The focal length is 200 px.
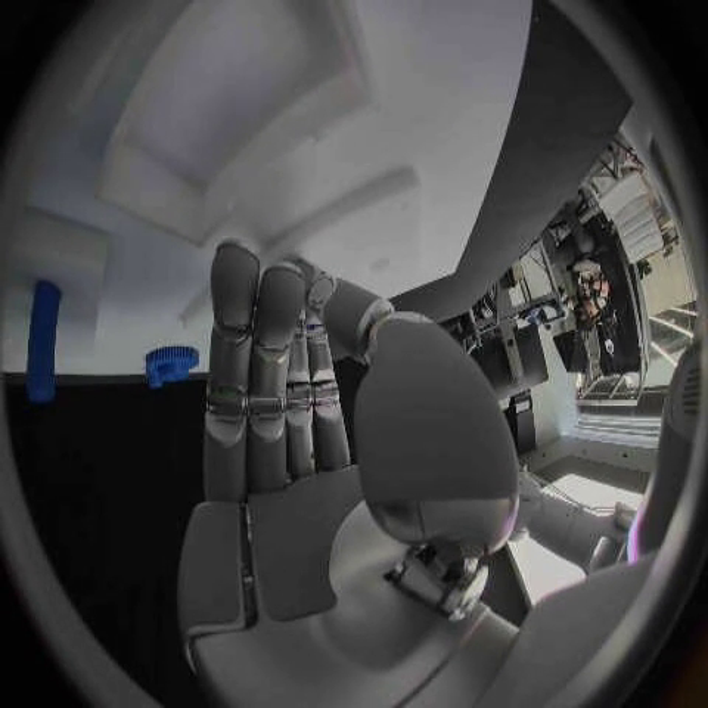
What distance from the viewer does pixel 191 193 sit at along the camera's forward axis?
51 mm

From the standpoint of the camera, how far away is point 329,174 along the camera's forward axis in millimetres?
68

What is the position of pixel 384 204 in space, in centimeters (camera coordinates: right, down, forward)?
(1.8, -5.9, 8.7)

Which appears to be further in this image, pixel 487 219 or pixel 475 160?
pixel 487 219

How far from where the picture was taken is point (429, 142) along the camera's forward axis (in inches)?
2.39

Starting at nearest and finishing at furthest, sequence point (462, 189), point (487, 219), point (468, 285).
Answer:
point (462, 189) → point (487, 219) → point (468, 285)

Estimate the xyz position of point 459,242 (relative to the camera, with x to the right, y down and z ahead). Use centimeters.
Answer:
(9.5, -7.6, 14.4)

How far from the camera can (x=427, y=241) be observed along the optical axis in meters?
0.132

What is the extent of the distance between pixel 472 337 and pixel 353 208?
124.3cm

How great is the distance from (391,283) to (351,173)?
12.6cm

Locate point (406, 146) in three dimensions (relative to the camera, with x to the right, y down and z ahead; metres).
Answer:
(0.024, -0.067, 0.062)

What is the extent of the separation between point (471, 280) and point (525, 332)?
3.790ft

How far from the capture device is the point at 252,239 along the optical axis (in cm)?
8.7

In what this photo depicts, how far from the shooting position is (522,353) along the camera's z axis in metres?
0.958

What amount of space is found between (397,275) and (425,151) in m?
0.111

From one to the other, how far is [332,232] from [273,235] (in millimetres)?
30

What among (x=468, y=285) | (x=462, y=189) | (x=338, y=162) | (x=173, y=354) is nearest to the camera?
(x=338, y=162)

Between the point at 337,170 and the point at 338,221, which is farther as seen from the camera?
the point at 338,221

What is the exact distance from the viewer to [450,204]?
99mm

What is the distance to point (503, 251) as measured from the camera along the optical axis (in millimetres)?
186

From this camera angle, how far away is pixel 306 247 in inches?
3.95

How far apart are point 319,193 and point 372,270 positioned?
80 mm

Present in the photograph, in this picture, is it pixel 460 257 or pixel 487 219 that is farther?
pixel 460 257
